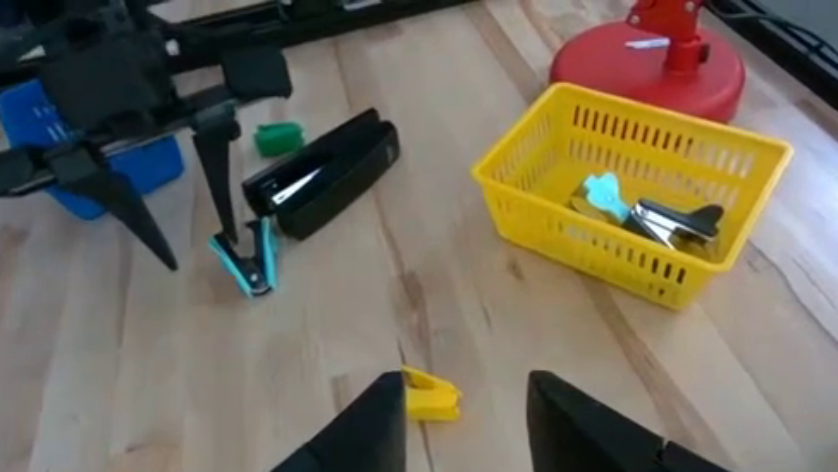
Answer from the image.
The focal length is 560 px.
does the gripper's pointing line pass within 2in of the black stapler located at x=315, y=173 no
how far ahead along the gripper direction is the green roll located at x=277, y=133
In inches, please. 15.0in
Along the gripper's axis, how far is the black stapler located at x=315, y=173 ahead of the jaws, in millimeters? 312mm
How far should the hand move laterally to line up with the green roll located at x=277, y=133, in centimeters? 13.2cm left
